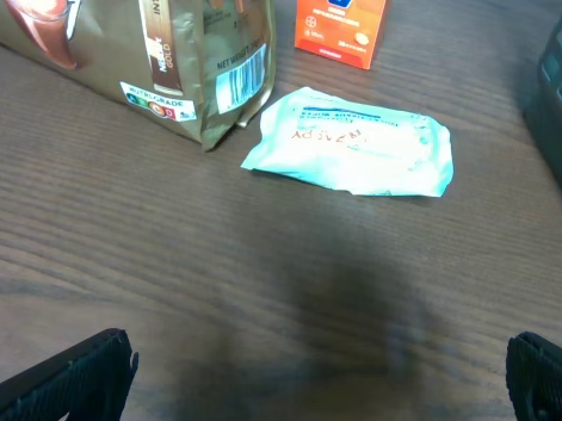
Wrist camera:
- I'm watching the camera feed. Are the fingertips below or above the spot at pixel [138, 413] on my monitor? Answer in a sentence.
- In the image, the fingertips are above the spot at pixel [138, 413].
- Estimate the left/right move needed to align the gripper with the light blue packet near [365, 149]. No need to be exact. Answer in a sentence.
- My estimate is 1 in to the right.
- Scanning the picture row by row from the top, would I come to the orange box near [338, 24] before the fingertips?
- Yes.
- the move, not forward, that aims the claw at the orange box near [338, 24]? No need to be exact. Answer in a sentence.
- 1 in to the right and 3 in up should do it.
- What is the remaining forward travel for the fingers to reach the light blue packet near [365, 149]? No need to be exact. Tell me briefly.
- 6 in.
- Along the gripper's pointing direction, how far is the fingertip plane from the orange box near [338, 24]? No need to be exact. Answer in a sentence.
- The orange box near [338, 24] is 10 in ahead.
